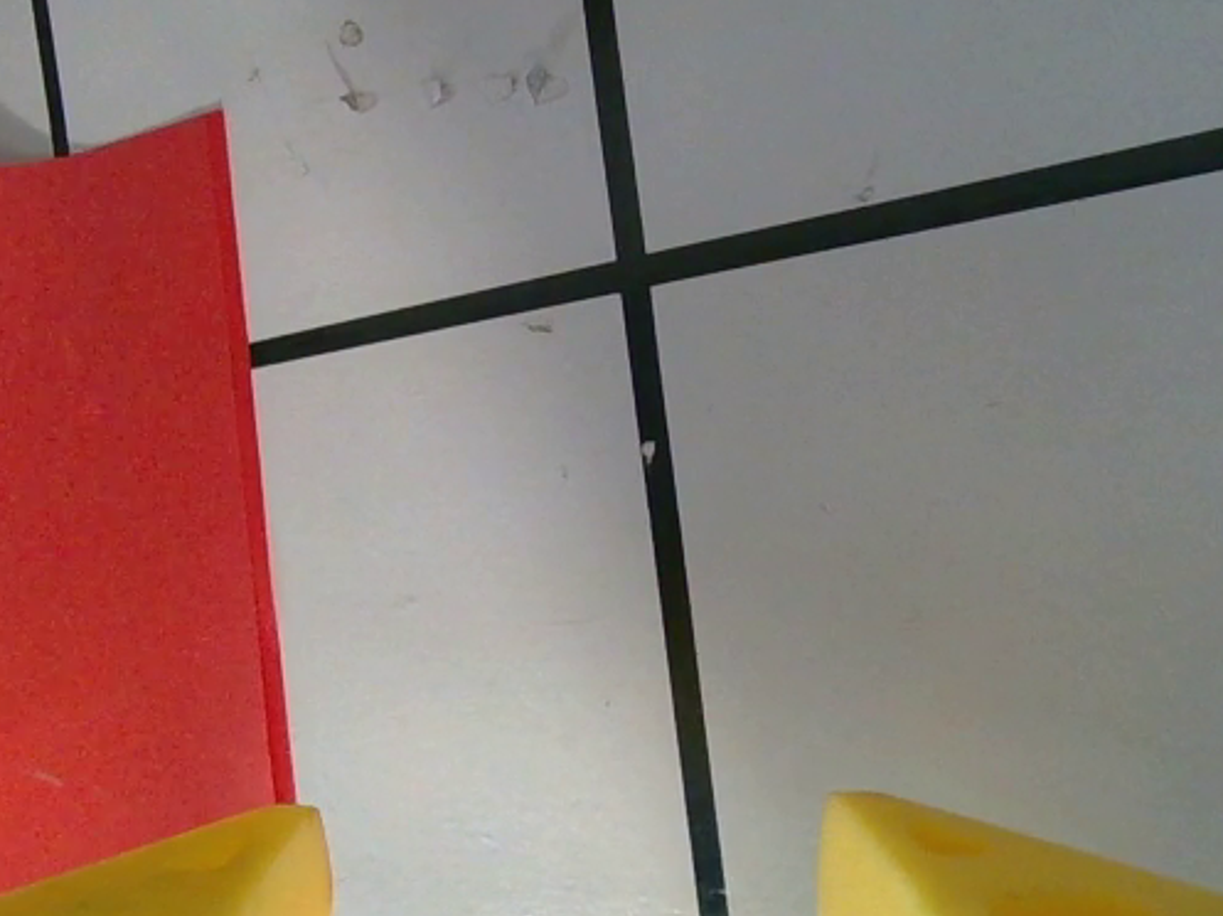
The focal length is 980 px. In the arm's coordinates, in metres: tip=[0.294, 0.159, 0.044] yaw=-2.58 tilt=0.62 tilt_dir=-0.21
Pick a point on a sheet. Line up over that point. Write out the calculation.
Sheet: pixel (30, 508)
Spot straight below the gripper: (690, 748)
Gap right in the picture ≈ -0.123 m
Gap up in the picture ≈ 0.030 m
Picture right, in the arm's axes = (cos(yaw), sin(yaw)) = (cos(-2.58), sin(-2.58)) = (-0.846, -0.533)
Picture up, in the arm's axes = (-sin(yaw), cos(yaw)) = (0.533, -0.846)
Move = gap right · picture right + gap up · picture up = -0.123 · (-0.846, -0.533) + 0.030 · (0.533, -0.846) = (0.120, 0.040) m
Goal = tip + move = (0.294, 0.159) + (0.120, 0.040) = (0.414, 0.199) m
Length of the move = √(0.120² + 0.040²) = 0.126 m
Lined up already (within 0.02 m)? 0.126 ≥ 0.02, so no
